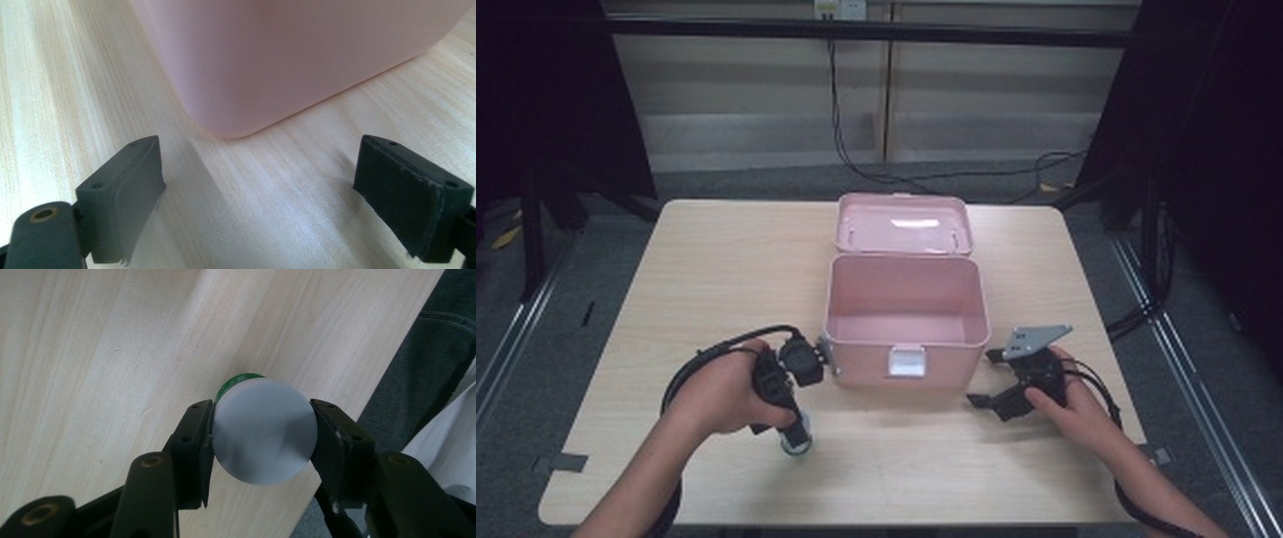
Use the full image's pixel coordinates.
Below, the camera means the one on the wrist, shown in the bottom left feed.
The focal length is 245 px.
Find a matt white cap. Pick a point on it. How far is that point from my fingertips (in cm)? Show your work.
Where the fingertips would meet: pixel (258, 419), depth ~ 11.4 cm
Matt white cap: pixel (264, 437), depth ~ 9.1 cm
Ahead = object depth - fingertip depth = 9.1 - 11.4 = -2.3 cm
Right of the fingertips ~ 0.0 cm
Down from the fingertips ~ 0.5 cm
Straight-line distance = sqrt(ahead**2 + right**2 + down**2) = sqrt((-2.3)**2 + 0.0**2 + 0.5**2) = 2.4 cm
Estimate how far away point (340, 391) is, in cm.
18.3
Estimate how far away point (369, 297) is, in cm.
17.1
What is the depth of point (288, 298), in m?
0.16
